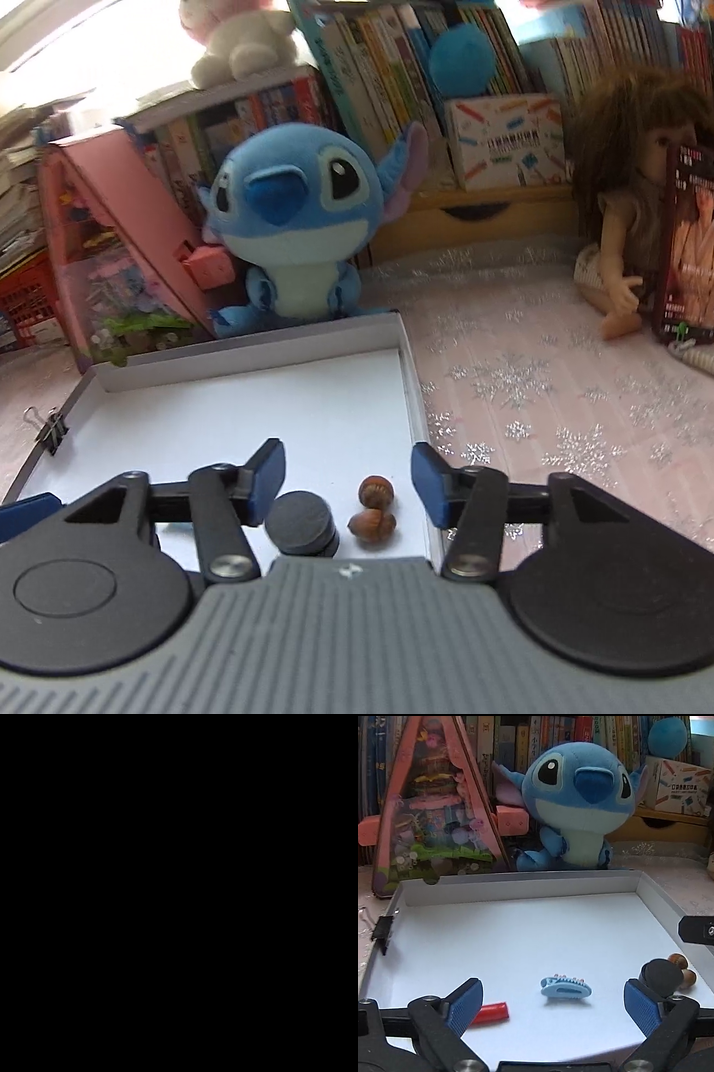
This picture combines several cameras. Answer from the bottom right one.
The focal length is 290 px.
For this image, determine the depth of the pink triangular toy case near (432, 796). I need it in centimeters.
31.5
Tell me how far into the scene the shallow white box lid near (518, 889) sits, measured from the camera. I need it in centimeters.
34.3
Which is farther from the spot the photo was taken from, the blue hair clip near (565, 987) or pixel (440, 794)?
pixel (440, 794)
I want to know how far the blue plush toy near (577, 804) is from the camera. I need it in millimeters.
329
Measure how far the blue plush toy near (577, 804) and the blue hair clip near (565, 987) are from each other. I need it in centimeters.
21.2
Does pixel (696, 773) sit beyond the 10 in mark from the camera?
yes
